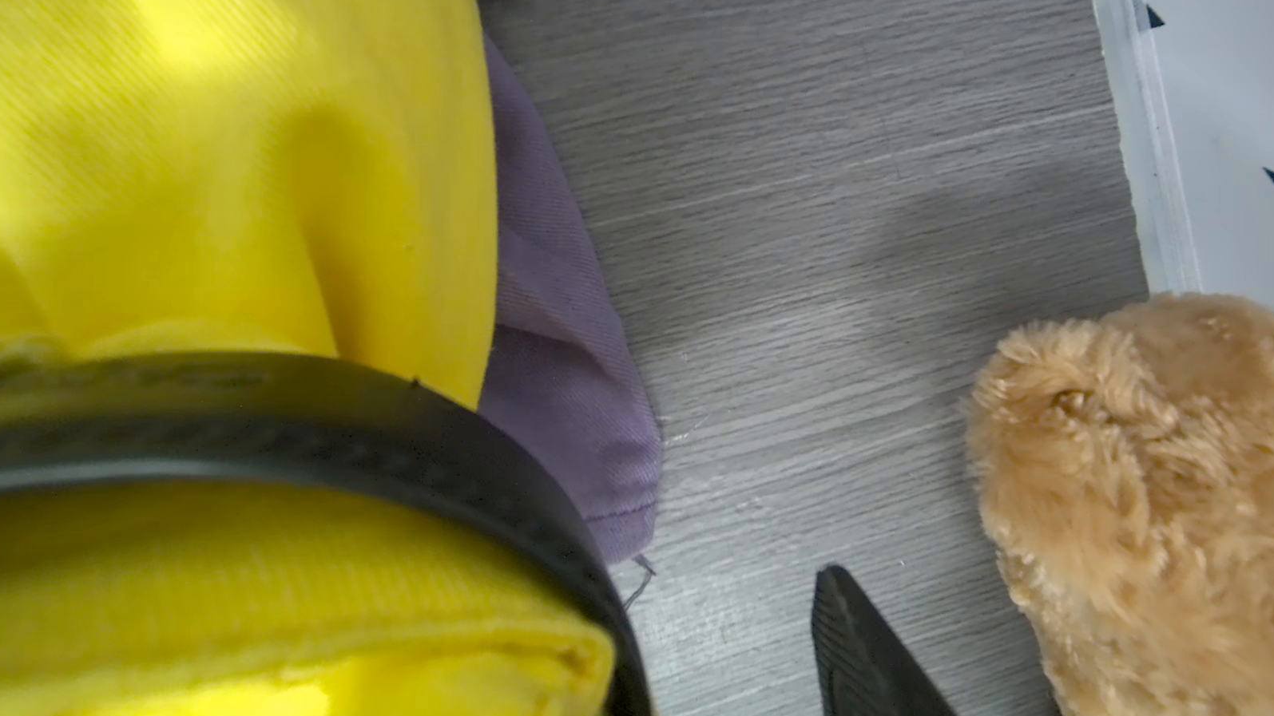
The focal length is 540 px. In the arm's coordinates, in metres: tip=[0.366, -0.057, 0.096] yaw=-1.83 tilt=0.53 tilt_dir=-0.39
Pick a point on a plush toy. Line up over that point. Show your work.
Plush toy: pixel (1223, 507)
Spot straight below the gripper: (678, 465)
Error right in the image ≈ 0.113 m
Error up in the image ≈ 0.009 m (measured parallel to the ground, though from here the point appears below the landing spot)
Image right, in the arm's axes = (cos(yaw), sin(yaw)) = (cos(-1.83), sin(-1.83)) = (-0.256, -0.967)
Image up, in the arm's axes = (-sin(yaw), cos(yaw)) = (0.967, -0.256)
Move = error right × image right + error up × image up = 0.113 × (-0.256, -0.967) + 0.009 × (0.967, -0.256) = (-0.020, -0.112) m
New position = tip + move = (0.366, -0.057) + (-0.020, -0.112) = (0.346, -0.169) m
Distance to move = √((-0.020)² + (-0.112)²) = 0.114 m
Lined up before moving (within 0.02 m)? 0.114 ≥ 0.02, so no
